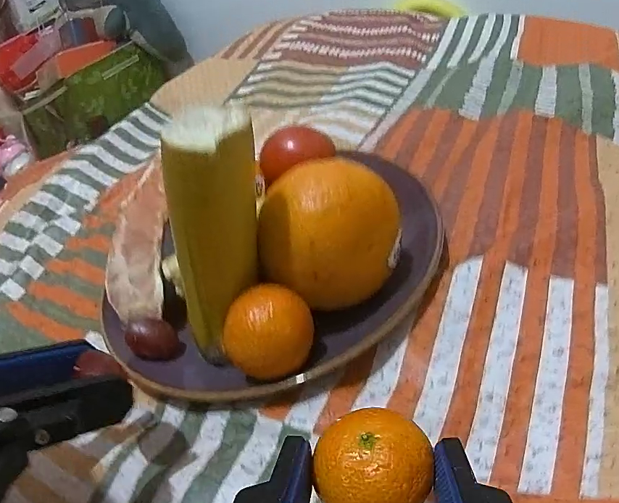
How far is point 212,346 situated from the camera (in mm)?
193

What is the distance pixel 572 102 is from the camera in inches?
12.54

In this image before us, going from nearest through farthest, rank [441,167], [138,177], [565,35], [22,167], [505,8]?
[441,167] → [138,177] → [565,35] → [22,167] → [505,8]

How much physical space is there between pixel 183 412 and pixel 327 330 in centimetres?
7.6

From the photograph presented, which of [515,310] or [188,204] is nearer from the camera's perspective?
[188,204]

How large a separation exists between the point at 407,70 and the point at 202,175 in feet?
1.24

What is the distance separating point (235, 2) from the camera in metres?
1.39

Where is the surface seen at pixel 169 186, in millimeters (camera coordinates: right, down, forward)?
(-50, -24, 155)

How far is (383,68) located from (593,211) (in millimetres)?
300

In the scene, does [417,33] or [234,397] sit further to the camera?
[417,33]

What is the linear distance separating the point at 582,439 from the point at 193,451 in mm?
158

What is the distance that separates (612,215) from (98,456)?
0.995ft

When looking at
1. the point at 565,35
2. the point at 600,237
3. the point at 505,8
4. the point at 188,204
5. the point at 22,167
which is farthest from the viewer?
the point at 505,8

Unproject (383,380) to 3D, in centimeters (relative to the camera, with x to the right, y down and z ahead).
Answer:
(3.1, 5.3, 17.9)

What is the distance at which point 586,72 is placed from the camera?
13.70 inches

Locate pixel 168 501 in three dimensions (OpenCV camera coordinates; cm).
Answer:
(-5.9, 9.5, 15.1)

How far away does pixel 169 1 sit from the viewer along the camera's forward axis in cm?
145.6

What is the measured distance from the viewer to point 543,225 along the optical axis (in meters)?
0.22

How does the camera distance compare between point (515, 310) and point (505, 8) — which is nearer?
point (515, 310)

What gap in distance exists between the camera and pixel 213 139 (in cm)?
14.3

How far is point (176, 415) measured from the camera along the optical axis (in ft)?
0.61

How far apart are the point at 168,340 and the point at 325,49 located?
0.44 m

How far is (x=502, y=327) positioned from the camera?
18.5cm
